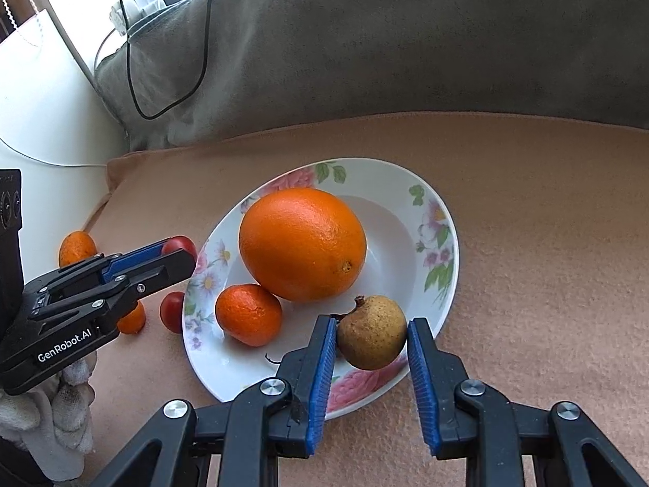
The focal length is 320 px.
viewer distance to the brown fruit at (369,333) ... 113 millimeters
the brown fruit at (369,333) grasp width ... 25 millimeters
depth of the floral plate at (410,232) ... 188 millimeters
